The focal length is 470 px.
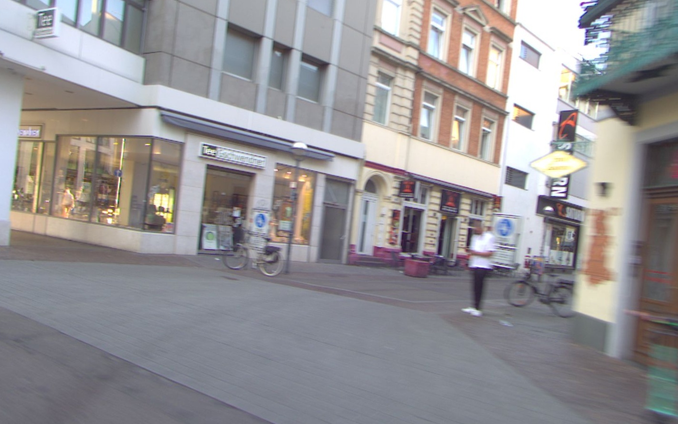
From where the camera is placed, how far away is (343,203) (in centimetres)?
1881

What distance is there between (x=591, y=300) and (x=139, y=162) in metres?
16.6

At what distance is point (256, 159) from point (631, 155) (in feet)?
37.5

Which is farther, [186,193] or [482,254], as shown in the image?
[186,193]

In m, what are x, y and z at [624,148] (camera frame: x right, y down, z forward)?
(4.37, -0.92, 7.11)

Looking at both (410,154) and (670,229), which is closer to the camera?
(670,229)

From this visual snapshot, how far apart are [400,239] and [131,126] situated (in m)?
11.8

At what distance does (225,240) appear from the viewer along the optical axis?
624 inches

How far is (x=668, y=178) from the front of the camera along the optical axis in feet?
22.3

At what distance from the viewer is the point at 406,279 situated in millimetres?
16776

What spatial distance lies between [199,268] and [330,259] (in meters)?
6.81

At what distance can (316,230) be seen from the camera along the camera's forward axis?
17.8 m

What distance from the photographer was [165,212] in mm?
23019

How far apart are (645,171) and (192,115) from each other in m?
12.0

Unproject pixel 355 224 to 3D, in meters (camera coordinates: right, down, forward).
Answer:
(0.67, 0.52, 19.17)

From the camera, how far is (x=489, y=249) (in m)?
9.39

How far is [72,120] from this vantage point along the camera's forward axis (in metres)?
15.8

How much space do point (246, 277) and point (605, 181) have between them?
8.29 metres

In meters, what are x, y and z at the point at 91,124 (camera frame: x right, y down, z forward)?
(-7.82, -2.65, 15.24)

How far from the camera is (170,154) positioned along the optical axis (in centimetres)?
1494

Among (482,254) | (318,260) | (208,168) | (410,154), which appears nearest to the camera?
(482,254)

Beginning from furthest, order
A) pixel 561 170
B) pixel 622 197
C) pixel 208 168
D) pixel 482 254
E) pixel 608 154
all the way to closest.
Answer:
pixel 208 168
pixel 482 254
pixel 561 170
pixel 608 154
pixel 622 197

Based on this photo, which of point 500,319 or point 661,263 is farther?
point 500,319
